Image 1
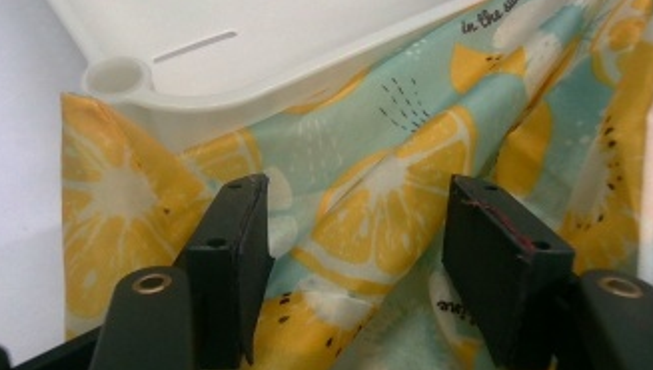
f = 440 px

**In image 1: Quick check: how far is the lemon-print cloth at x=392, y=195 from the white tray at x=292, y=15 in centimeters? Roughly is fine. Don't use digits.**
Twelve centimetres

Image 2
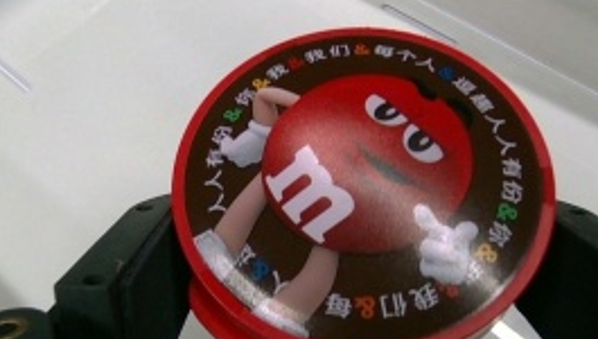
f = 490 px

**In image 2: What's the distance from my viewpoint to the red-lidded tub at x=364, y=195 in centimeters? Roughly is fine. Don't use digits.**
Eight centimetres

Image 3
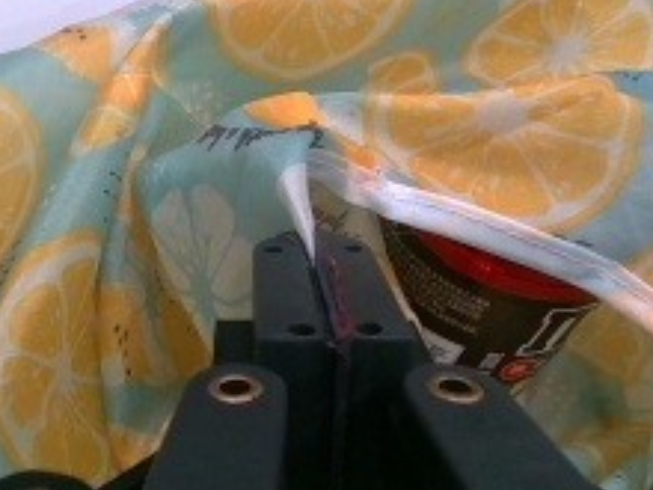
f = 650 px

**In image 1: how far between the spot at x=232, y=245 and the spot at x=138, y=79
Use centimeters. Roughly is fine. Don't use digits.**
Six centimetres

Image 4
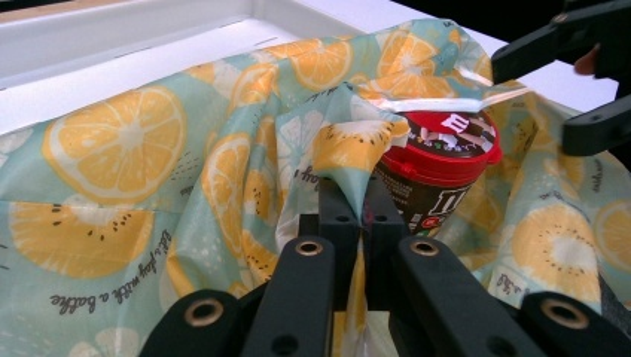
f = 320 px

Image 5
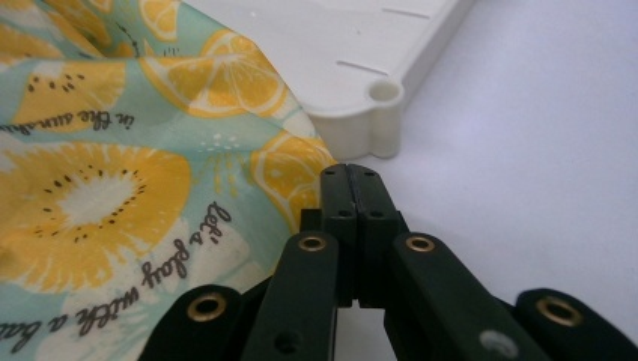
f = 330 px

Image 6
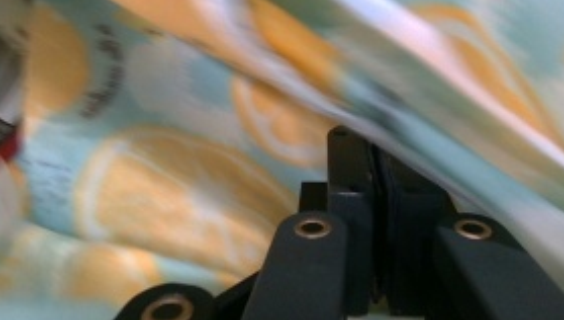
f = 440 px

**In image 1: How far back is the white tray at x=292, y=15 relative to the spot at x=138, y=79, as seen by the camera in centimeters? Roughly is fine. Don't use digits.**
Nine centimetres

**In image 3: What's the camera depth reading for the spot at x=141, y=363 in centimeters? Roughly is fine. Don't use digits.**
Fourteen centimetres

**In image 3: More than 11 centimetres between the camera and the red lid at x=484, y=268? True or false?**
True

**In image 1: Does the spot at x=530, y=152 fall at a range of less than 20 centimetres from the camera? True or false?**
True

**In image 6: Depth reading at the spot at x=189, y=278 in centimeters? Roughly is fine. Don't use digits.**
Ten centimetres

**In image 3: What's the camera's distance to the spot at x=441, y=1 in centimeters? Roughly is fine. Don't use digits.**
Seventeen centimetres

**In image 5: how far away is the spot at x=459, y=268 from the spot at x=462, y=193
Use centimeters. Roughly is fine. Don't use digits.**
Nine centimetres

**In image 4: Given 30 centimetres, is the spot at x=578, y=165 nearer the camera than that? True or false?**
True

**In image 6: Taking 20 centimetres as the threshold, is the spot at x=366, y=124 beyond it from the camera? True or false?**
False

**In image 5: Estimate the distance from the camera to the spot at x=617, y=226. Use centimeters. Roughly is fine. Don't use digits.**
Thirteen centimetres

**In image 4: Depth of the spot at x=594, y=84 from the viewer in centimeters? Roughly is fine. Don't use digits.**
Forty-one centimetres

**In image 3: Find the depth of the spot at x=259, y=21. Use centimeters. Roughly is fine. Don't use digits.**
Fifteen centimetres

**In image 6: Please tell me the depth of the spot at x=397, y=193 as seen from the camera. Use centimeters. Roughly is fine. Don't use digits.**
Eight centimetres

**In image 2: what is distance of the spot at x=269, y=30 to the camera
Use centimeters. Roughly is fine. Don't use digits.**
Twenty centimetres

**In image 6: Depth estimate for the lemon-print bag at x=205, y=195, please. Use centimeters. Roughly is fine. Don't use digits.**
Ten centimetres

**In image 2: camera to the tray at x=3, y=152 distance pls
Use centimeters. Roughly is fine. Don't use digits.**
Eighteen centimetres

